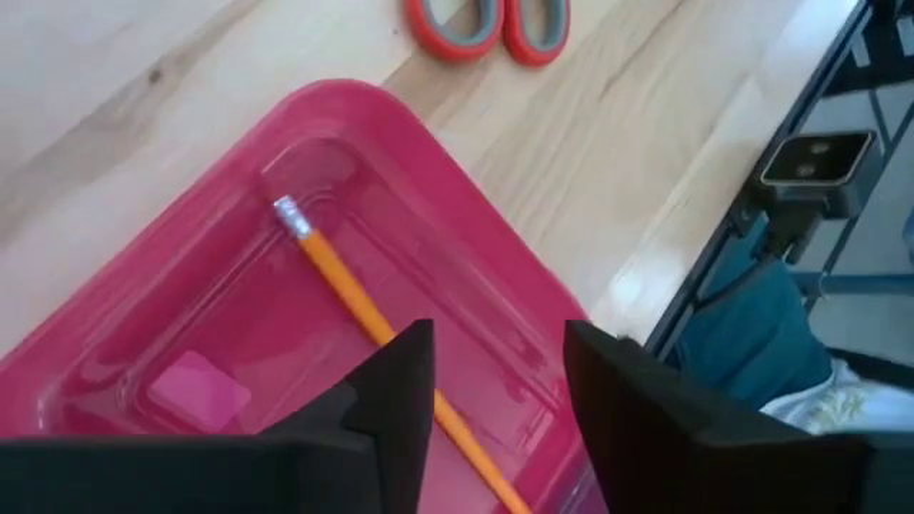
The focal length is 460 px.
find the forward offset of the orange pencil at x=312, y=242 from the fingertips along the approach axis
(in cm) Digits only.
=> 5.2
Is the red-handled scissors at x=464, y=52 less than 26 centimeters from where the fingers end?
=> yep
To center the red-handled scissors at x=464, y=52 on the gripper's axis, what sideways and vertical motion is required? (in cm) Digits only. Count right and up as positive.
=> [-0.9, 7.0]
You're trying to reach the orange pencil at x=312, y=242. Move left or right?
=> left
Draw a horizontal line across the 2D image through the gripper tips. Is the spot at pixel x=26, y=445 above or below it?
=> below
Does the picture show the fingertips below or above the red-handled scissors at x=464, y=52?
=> below
